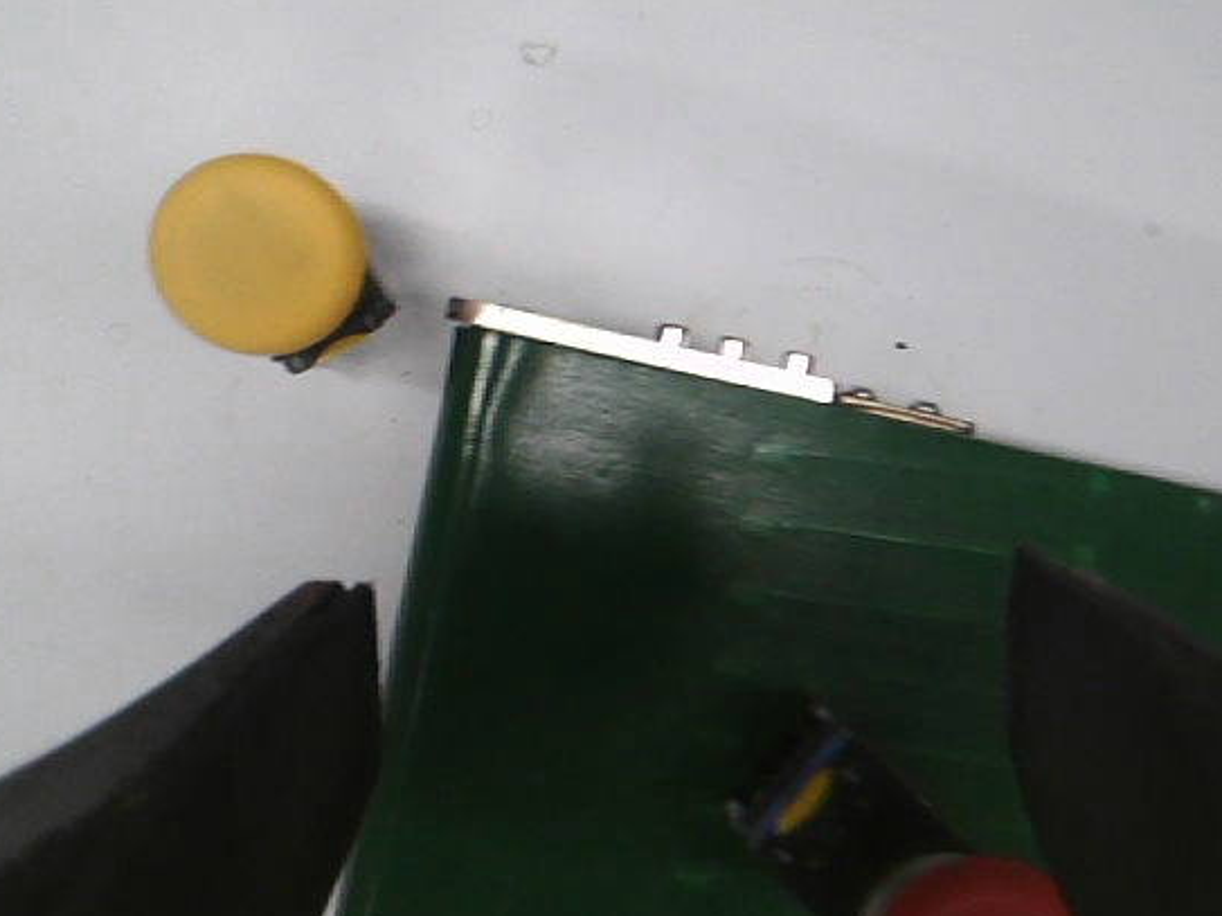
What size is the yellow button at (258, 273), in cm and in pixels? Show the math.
True size ~ 3.7 cm
Endpoints: (258, 156), (258, 352)
Size in pixels = 352 - 156 = 196 px
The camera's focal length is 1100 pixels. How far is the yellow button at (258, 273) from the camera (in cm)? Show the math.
Distance = focal length * true size / size in pixels = 1100 * 3.7 / 196 = 20.8 cm
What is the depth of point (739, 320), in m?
0.300
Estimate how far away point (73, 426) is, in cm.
27.2
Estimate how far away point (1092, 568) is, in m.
0.245
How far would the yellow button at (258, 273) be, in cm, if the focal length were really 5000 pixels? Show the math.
Distance = focal length * true size / size in pixels = 5000 * 3.7 / 196 = 94.4 cm
